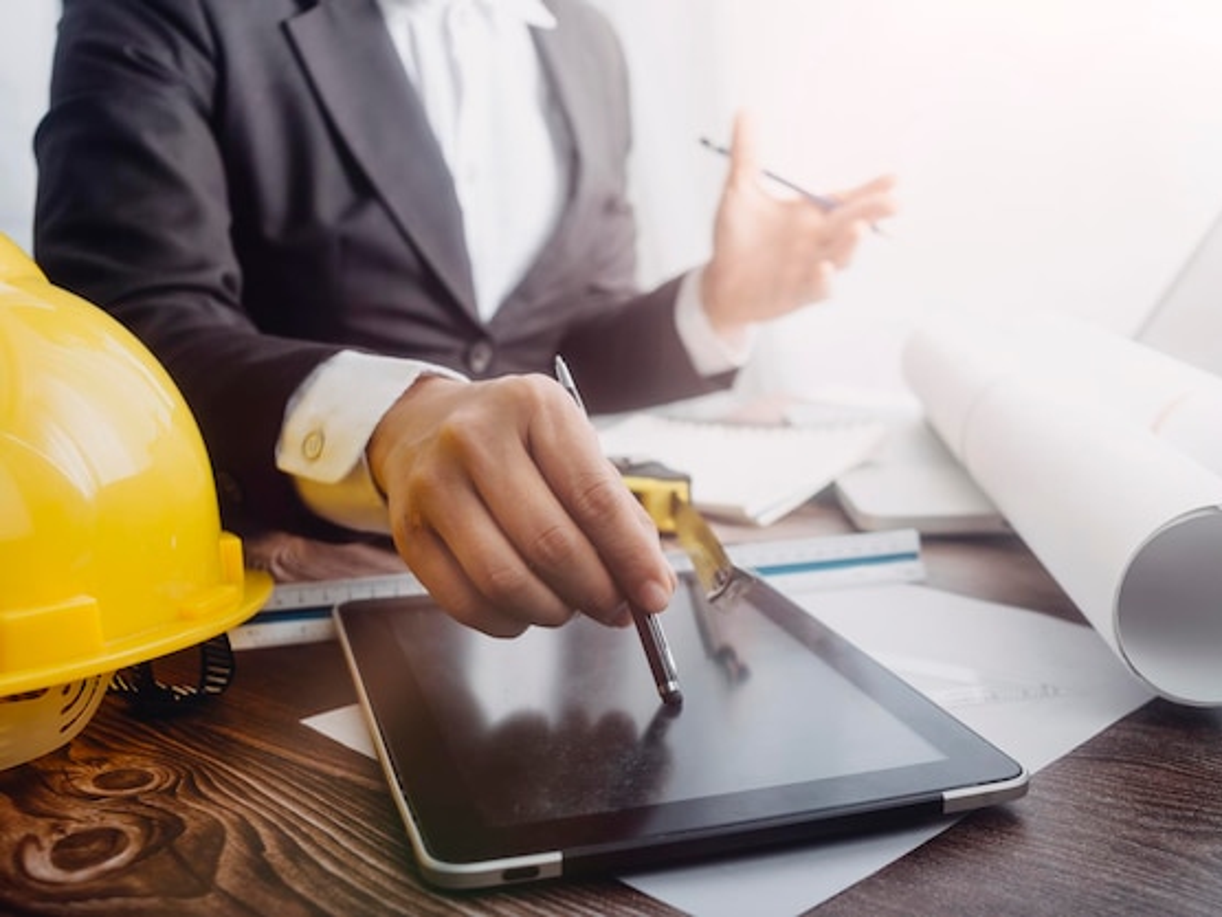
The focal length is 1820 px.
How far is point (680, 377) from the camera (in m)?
1.078
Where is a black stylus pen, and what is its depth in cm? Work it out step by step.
Position in the image: (642, 621)
Endpoints: (559, 357), (673, 700)
Apparent size = sqrt((673 - 559)**2 + (700 - 357)**2) = 361 px
True size ~ 12.2 cm
Depth = focal length * true size / apparent size = 1820 * 12.2 / 361 = 61.5 cm
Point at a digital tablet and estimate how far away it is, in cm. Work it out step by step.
Position in the image: (638, 755)
Endpoints: (368, 722), (1020, 768)
Apparent size = sqrt((1020 - 368)**2 + (768 - 722)**2) = 654 px
True size ~ 21.3 cm
Depth = focal length * true size / apparent size = 1820 * 21.3 / 654 = 59.3 cm
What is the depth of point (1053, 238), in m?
1.108
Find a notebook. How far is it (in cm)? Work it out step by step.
Position in the image: (746, 458)
Endpoints: (603, 449), (867, 458)
Apparent size = sqrt((867 - 603)**2 + (458 - 449)**2) = 264 px
True size ~ 13.2 cm
Depth = focal length * true size / apparent size = 1820 * 13.2 / 264 = 91.0 cm
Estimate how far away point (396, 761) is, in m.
0.577
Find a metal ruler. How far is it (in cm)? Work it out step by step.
Position in the image: (757, 557)
Endpoints: (229, 636), (915, 550)
Apparent size = sqrt((915 - 229)**2 + (636 - 550)**2) = 691 px
True size ~ 29.3 cm
Depth = focal length * true size / apparent size = 1820 * 29.3 / 691 = 77.2 cm
